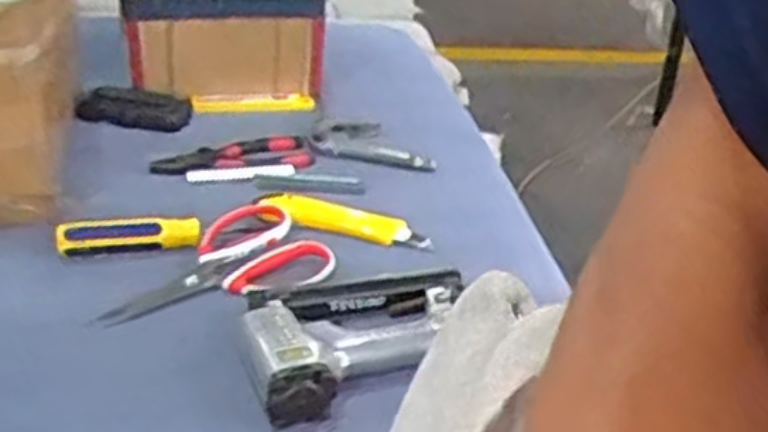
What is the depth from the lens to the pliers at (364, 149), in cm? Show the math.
Opposite edges: (307, 139), (435, 161)
True span across the line of sight ≈ 13.7 cm
Span in the image = √((435 - 307)² + (161 - 139)²) = 130 px
Focal length ≈ 960 px
Distance from the camera = focal length × true span / span in the image = 960 × 13.7 / 130 = 101.2 cm
